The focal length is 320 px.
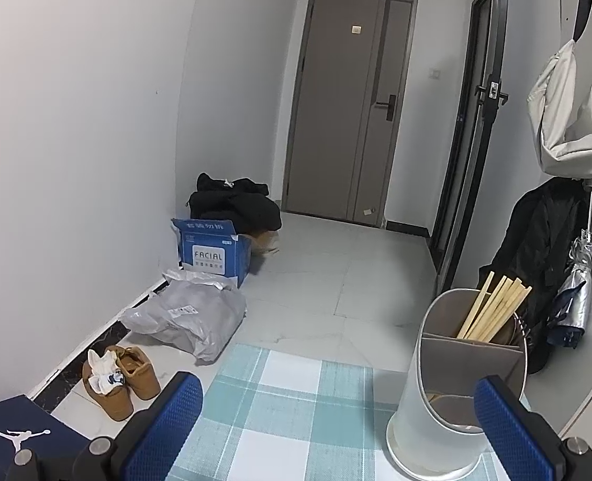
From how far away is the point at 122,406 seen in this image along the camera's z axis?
2.253 ft

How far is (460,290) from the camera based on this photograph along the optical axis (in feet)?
0.886

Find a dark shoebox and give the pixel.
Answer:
(17,438)

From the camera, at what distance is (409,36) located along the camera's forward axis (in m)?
2.014

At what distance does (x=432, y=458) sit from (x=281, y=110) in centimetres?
253.0

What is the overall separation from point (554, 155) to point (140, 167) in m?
1.171

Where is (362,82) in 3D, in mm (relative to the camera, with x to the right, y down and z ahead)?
(470, -1233, 2250)

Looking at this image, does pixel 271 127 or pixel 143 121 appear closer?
pixel 143 121

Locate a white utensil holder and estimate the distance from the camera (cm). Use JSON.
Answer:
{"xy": [446, 417], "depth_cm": 21.7}

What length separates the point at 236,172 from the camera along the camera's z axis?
75.34 inches

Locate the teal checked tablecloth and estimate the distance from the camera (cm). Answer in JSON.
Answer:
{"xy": [294, 454], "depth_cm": 27.4}

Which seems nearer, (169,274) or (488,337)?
(488,337)

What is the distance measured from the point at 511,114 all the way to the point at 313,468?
1.180 meters

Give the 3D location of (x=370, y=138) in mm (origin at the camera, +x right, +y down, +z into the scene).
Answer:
(552, -799, 2376)

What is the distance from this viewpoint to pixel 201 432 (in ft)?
0.945

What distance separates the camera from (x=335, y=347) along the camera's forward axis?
43.01 inches

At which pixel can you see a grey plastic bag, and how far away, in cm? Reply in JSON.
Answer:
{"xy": [190, 318], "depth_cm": 94.1}

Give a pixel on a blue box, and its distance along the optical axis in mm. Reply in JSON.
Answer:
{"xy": [213, 250], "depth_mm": 1354}

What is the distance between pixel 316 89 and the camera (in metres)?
2.360

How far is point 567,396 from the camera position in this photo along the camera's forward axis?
39.2cm

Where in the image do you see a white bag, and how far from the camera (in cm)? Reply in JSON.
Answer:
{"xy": [558, 103], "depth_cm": 41.2}

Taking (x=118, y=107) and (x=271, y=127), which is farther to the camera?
(x=271, y=127)

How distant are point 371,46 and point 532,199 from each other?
2.127 m
